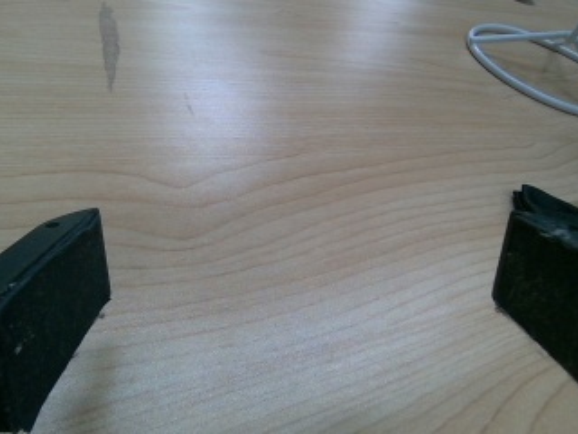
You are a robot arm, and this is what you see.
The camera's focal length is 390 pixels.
Prompt: The point at (284, 207): how much farther than the point at (139, 351)?
Response: 51 mm

Prompt: the depth at the point at (38, 275)?
Response: 61 mm

Prompt: How far away from the viewer does the point at (506, 185) sit?
Response: 212 mm

Prompt: how far is it the point at (506, 185) to the point at (410, 255)
Response: 89 mm

Prompt: distance from camera to the point at (98, 355)?
Response: 104 mm

Prompt: Please tell me the depth of the point at (410, 255) as seen from the camera.
Response: 160 mm

